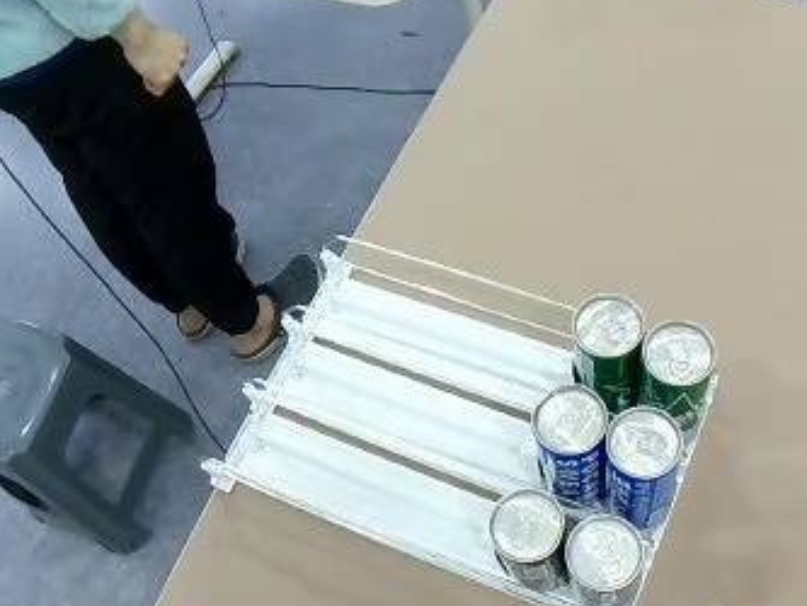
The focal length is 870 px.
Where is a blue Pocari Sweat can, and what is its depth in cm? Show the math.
Position in the image: (573, 418)
Opposite edges: (539, 446), (604, 446)
Span in the image = 604 − 539 = 65 px
Actual span ≈ 4.4 cm
Depth = focal length × actual span ÷ span in the image = 870 × 4.4 ÷ 65 = 58.9 cm
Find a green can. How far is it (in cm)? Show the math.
Position in the image: (604, 328)
Opposite edges: (575, 353), (640, 353)
Span in the image = 640 − 575 = 65 px
Actual span ≈ 4.6 cm
Depth = focal length × actual span ÷ span in the image = 870 × 4.6 ÷ 65 = 61.6 cm
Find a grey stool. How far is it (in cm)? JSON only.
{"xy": [23, 384], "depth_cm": 142.4}
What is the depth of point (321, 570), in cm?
71.1
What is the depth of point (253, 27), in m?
2.36
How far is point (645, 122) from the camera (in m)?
0.87
